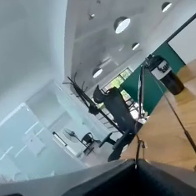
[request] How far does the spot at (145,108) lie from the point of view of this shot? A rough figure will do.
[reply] 1.3 m
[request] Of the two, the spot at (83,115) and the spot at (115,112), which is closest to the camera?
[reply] the spot at (115,112)
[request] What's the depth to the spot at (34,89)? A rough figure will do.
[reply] 3.2 m
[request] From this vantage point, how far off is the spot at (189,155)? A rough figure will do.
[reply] 0.2 m
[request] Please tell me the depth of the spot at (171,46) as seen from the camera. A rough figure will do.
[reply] 0.7 m
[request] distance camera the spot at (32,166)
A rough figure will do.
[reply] 2.7 m
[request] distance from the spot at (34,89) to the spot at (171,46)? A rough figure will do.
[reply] 3.2 m
